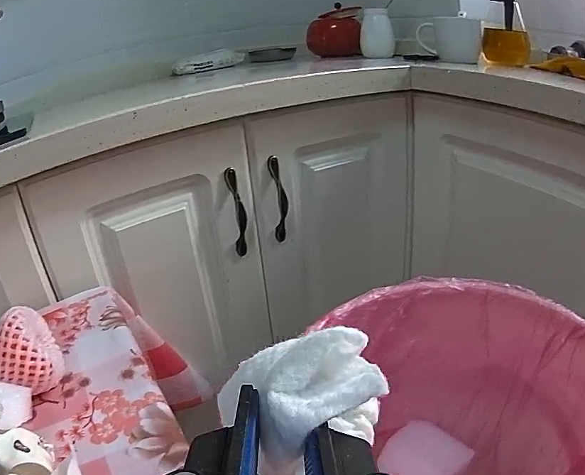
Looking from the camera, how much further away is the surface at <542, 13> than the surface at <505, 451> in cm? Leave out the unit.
53.6
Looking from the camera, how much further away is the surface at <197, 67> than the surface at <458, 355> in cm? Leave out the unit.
60.0
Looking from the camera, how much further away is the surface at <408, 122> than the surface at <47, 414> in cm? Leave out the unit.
38.6
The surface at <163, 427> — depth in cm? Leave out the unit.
29.8
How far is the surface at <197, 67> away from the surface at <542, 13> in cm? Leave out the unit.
84.5
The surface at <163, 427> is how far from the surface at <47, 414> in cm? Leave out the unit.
11.4
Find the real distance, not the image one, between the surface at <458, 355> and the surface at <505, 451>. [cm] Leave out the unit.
10.4
